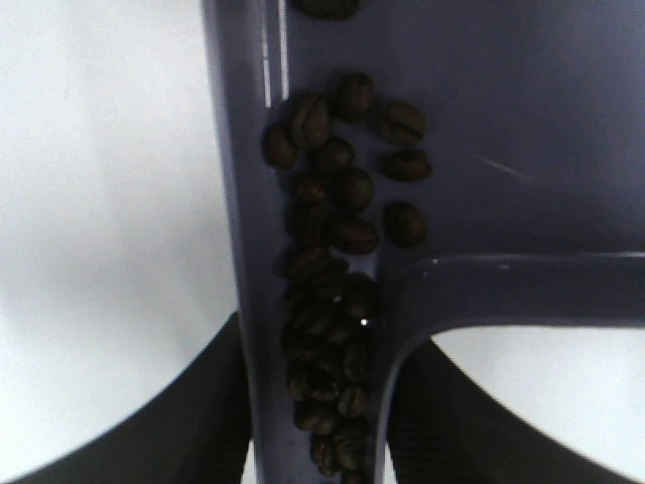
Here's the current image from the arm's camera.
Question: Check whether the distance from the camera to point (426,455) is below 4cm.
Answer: No.

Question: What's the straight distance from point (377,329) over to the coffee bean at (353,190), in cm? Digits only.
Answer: 3.4

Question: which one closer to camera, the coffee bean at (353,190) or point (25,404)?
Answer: coffee bean at (353,190)

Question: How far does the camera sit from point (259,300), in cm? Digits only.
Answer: 11.9

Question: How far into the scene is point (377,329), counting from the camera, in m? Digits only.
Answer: 0.118

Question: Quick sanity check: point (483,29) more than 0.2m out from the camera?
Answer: No.

